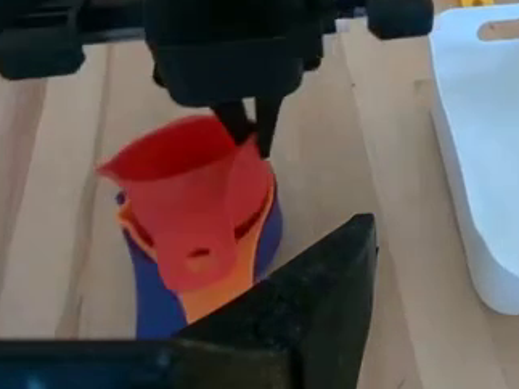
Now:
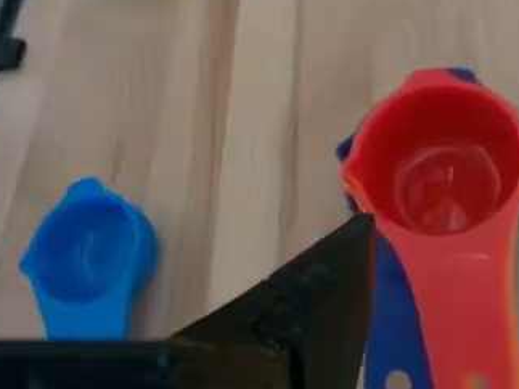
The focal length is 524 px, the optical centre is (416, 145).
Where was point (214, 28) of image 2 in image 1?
[18, 105]
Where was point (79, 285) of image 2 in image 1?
out of view
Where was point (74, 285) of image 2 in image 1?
out of view
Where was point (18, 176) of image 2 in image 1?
out of view
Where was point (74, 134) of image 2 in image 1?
out of view
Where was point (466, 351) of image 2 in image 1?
hidden
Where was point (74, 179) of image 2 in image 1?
out of view
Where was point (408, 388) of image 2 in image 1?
hidden
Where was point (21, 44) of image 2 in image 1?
out of view
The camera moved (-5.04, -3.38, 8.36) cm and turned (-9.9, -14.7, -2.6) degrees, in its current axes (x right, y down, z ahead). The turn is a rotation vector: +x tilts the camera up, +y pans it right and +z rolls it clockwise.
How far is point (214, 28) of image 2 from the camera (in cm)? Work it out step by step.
Match in image 1: (18, 105)
Lens distortion: too large to triangulate
Depth by eye ≈ 35.2 cm
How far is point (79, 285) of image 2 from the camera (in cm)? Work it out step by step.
Match in image 1: out of view, so can't triangulate
Depth by eye ≈ 26.6 cm
